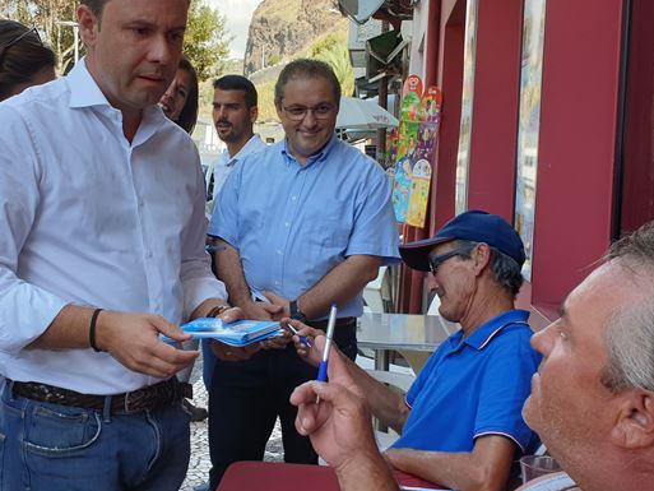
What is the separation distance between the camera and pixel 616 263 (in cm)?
139

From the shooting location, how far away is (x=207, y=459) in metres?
5.02

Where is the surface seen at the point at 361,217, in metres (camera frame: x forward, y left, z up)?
(3.94, -0.15, 0.12)

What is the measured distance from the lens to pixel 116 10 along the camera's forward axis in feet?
6.54

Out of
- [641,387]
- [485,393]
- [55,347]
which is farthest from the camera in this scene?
[485,393]

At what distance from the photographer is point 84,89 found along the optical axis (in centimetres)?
204

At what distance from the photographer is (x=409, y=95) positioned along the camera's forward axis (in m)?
9.09

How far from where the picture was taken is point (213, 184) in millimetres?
7459

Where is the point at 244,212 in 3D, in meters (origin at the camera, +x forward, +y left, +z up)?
(4.13, 0.39, 0.15)

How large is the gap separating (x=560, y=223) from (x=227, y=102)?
2866mm

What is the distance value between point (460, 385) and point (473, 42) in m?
3.96

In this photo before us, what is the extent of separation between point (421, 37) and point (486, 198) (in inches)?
240

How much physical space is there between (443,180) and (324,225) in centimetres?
449

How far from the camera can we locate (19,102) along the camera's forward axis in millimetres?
1964

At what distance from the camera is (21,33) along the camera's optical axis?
2.46m

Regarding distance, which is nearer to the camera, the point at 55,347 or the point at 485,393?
the point at 55,347

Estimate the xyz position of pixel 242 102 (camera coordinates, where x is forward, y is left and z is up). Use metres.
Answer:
(5.69, 0.54, 0.92)

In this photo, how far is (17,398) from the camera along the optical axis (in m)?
1.98

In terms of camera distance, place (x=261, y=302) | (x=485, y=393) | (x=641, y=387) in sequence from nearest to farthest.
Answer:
(x=641, y=387)
(x=485, y=393)
(x=261, y=302)

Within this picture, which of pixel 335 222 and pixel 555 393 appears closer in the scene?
pixel 555 393

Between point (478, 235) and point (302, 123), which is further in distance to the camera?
point (302, 123)

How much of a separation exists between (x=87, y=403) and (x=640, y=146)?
2.02 metres

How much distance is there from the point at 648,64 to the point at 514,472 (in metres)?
1.50
